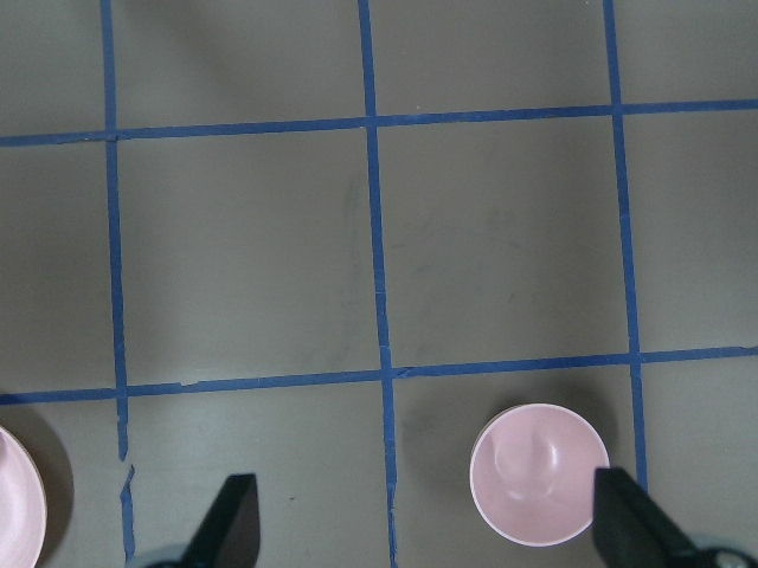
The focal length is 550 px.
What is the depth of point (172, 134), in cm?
50.7
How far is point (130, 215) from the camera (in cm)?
50.4
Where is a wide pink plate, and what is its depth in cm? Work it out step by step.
Location: (538, 454)
Endpoints: (515, 541), (556, 406)
Size in pixels = √((556 - 515)² + (541 - 406)²) = 141 px
Actual size ≈ 11.9 cm
Distance from the camera = focal length · actual size / size in pixels = 550 · 11.9 / 141 = 46.4 cm
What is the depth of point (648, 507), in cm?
12.2
